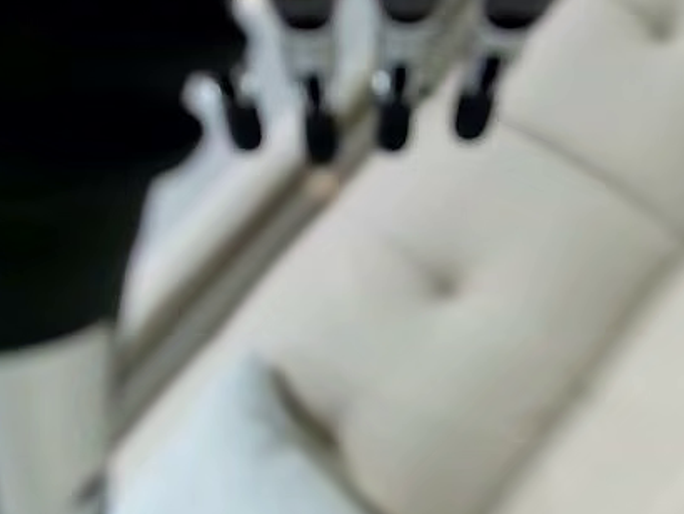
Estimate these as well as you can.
How far away does the spot at [554, 211] sit from the point where this was shot, in cm? Digits only.
=> 51.7
The spot at [639, 347] or the spot at [496, 49]: which one is nearer the camera?
=> spot at [496, 49]
From where this photo was taken, how far away is the spot at [524, 449], in cm? Digits only.
=> 47.9
Please give distance of the spot at [554, 211] from the spot at [553, 62]. (in cm) Digits only.
=> 16.7
Camera-to-spot at [553, 62] range, in cm? Digits only.
=> 54.8
